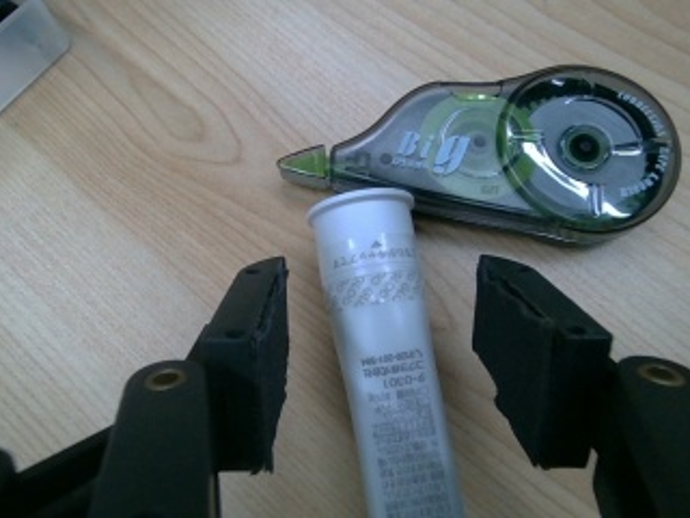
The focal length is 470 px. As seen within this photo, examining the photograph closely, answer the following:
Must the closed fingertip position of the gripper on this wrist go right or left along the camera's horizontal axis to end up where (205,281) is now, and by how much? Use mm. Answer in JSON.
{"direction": "left", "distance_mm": 46}

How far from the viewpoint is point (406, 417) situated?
99 millimetres

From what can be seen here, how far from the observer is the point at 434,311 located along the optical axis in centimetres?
12.6

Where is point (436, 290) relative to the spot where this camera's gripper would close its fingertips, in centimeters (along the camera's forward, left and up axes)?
(1.5, -1.7, -0.2)

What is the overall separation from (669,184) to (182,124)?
0.134 meters

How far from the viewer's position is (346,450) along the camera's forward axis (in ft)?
0.385

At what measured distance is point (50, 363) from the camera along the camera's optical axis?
0.122 m

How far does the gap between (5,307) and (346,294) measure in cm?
9.5

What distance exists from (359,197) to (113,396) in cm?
8.1

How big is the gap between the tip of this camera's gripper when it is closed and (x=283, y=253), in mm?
31

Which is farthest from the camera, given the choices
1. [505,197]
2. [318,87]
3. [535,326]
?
[318,87]

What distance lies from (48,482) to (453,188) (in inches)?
4.02

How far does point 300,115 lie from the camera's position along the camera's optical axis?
140mm

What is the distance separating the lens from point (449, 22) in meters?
0.148

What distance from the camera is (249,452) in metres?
0.073

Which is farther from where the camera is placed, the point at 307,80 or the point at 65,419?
the point at 307,80

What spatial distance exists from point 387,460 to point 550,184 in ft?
0.258

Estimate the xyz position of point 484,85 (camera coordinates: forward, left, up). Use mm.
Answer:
(127, -38, 47)

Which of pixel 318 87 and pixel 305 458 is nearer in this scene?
pixel 305 458

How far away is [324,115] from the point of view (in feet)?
0.459

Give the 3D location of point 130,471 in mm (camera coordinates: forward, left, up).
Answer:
(50, 23, -23)

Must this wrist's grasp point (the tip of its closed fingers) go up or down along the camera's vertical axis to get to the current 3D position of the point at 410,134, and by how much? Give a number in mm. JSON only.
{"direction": "up", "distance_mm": 39}

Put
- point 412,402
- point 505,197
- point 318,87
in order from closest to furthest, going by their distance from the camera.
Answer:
point 412,402 < point 505,197 < point 318,87

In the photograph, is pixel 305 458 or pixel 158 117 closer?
pixel 305 458

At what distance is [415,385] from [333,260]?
1.28 inches

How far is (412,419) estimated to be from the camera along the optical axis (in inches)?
3.91

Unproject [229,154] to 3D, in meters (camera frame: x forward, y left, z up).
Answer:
(0.137, 0.034, 0.031)
